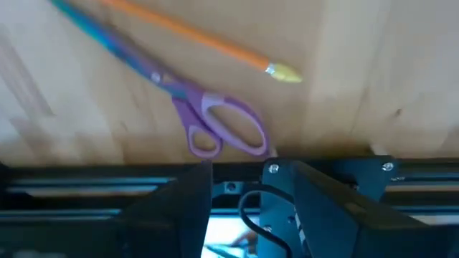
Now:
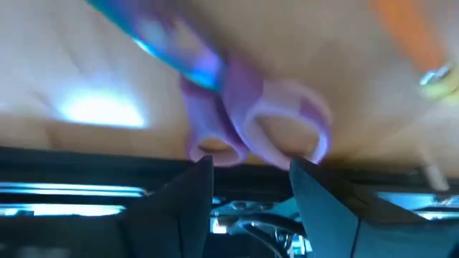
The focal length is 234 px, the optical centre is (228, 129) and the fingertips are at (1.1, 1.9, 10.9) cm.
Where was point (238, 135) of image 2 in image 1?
[208, 126]
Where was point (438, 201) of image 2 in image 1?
[384, 164]
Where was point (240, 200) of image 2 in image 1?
[230, 181]
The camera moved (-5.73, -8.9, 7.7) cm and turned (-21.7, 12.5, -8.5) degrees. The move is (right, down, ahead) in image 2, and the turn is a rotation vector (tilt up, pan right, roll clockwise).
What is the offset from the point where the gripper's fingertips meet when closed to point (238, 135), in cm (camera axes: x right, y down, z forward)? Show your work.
Same point in image 1: (208, 126)
Lens distortion: small
Corrected for the turn = (208, 126) rotated by (21.7, -12.5, 8.5) degrees = (158, 22)
Parallax in y = 22 - 135 = -113 px
Pixels from centre = 22 - 129 = -107 px
Depth = (focal length × move down - pixels from centre × move ahead) / parallax = (234 × (-8.9) - (-107) × 7.7) / (-113) = (-2082.6 - (-823.9)) / (-113) = -1258.7 / (-113) = 11.1 cm
Right of the camera = (x - centre x) × depth / focal length = (238 - 228) × 11.1 / 234 = 0.5 cm
Down from the camera = (y - centre y) × depth / focal length = (135 - 129) × 11.1 / 234 = 0.3 cm
From the fingertips = (right, down, depth) - fingertips = (0.5, 0.3, 11.1) - (1.1, 1.9, 10.9) = (-0.6, -1.6, 0.2) cm
Between the fingers? maybe
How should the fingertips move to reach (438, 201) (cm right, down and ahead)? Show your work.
Same point in image 1: (384, 164)
Lens distortion: small
Corrected for the turn = (384, 164) rotated by (21.7, -12.5, 8.5) degrees = (319, 92)
Parallax in x = 319 - 438 = -119 px
Pixels from centre = 319 - 228 = 91 px
Depth = (focal length × move right - pixels from centre × move ahead) / parallax = (234 × (-5.73) - 91 × 7.7) / (-119) = (-1340.82 - 700.7) / (-119) = -2041.52 / (-119) = 17.2 cm
Right of the camera ≈ 15.7 cm
Down from the camera ≈ 5.3 cm
From the fingertips = (right, down, depth) - fingertips = (15.7, 5.3, 17.2) - (1.1, 1.9, 10.9) = (14.6, 3.4, 6.3) cm
Between the fingers? no
